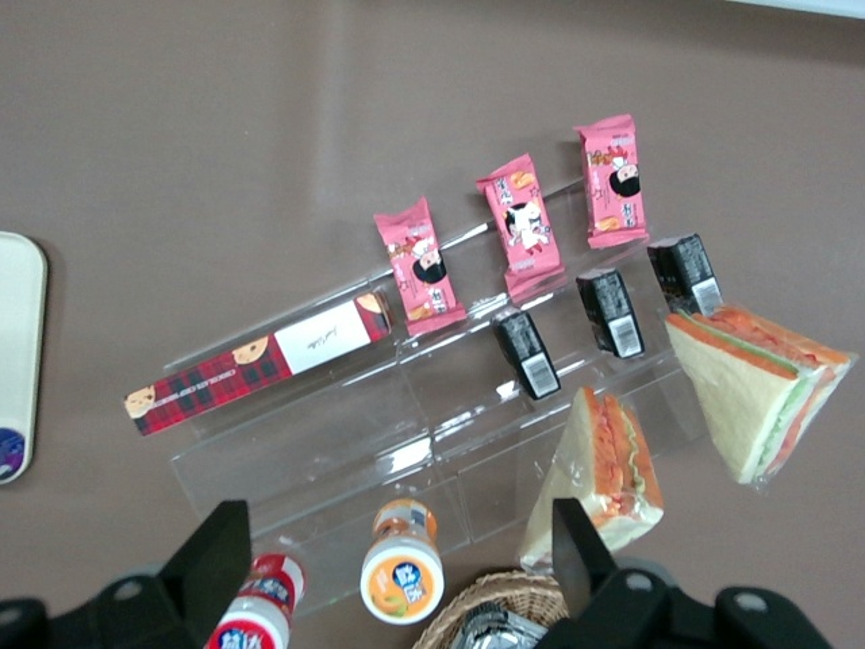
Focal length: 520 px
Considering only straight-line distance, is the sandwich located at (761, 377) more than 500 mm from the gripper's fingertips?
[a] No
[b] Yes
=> a
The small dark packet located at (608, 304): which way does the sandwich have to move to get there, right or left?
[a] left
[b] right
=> a
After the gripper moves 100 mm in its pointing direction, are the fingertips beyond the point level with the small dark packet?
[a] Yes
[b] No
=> b
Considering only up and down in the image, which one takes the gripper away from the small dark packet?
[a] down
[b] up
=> a
